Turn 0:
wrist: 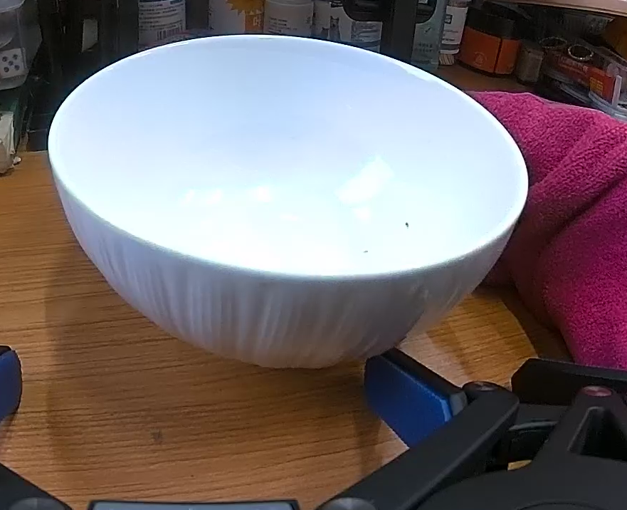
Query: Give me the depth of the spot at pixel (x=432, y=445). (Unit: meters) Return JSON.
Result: {"estimate_m": 0.074}
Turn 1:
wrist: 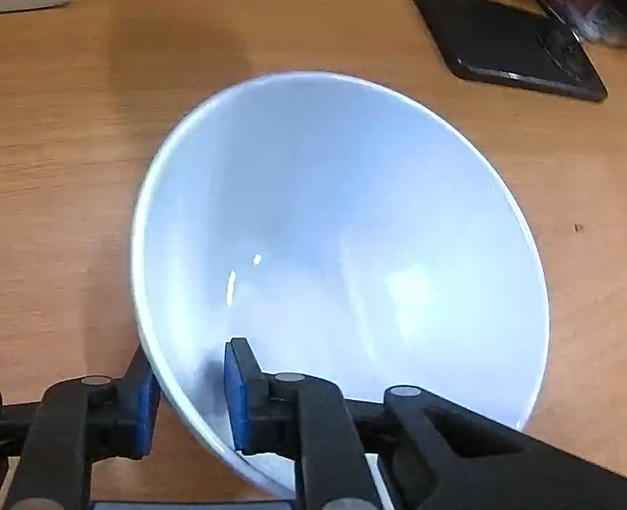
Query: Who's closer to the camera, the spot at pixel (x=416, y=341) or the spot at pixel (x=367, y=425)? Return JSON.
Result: {"estimate": "spot at pixel (x=367, y=425)"}
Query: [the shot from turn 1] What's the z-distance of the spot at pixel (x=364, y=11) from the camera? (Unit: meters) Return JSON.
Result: {"estimate_m": 0.291}
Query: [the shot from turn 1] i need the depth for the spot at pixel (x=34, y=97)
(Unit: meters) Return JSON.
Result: {"estimate_m": 0.171}
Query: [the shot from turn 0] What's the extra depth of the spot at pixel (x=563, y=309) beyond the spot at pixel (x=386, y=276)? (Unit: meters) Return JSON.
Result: {"estimate_m": 0.084}
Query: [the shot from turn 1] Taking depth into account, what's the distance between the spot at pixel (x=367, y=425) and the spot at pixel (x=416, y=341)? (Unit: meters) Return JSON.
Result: {"estimate_m": 0.091}
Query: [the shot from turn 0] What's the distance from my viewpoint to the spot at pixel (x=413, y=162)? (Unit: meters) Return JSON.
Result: {"estimate_m": 0.164}
